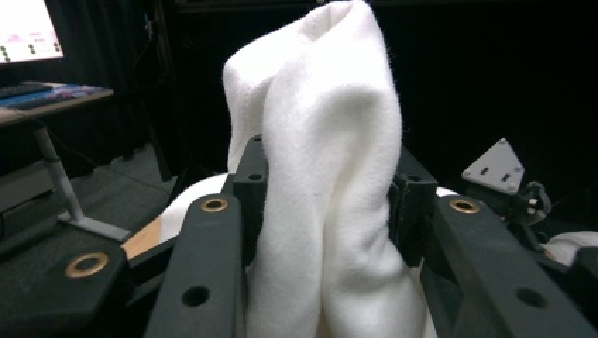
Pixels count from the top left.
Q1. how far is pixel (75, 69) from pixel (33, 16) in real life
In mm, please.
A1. 738 mm

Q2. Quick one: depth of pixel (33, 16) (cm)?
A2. 134.3 cm

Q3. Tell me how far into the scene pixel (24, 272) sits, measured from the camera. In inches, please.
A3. 54.1 in

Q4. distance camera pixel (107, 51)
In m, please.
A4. 2.196 m

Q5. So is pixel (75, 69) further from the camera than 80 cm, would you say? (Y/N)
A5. Y

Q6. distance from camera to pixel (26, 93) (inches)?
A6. 49.1 in

